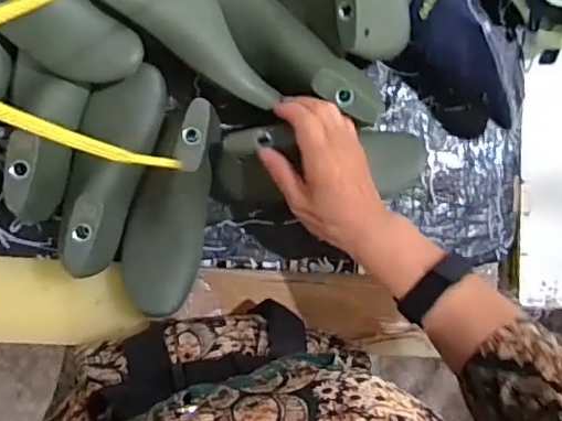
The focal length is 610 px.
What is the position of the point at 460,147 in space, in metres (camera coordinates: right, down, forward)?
(0.183, -0.065, 0.622)

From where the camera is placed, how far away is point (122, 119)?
539mm

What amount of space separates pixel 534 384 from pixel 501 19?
1.279 feet

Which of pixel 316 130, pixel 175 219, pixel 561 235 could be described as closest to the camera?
pixel 316 130

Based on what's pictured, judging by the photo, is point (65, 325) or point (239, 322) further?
point (65, 325)

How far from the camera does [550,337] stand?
0.422 metres

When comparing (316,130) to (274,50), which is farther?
(274,50)

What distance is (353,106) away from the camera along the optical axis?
51.8 cm

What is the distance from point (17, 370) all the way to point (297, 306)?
929mm

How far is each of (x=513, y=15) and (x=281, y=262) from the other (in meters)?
0.354

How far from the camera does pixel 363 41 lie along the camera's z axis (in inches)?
21.06

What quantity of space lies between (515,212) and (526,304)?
0.098 m

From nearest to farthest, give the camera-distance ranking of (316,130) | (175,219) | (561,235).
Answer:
(316,130), (175,219), (561,235)

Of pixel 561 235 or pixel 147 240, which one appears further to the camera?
pixel 561 235

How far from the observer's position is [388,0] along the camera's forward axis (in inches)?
21.58

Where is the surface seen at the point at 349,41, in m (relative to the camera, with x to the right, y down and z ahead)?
(0.059, -0.146, 0.528)

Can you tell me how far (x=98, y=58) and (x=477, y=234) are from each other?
0.399 m

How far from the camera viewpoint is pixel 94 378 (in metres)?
0.481

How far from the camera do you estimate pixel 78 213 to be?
49.5 cm

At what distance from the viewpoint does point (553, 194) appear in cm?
64.5

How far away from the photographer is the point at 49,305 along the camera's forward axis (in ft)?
1.911

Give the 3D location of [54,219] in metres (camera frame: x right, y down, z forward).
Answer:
(-0.205, 0.009, 0.559)
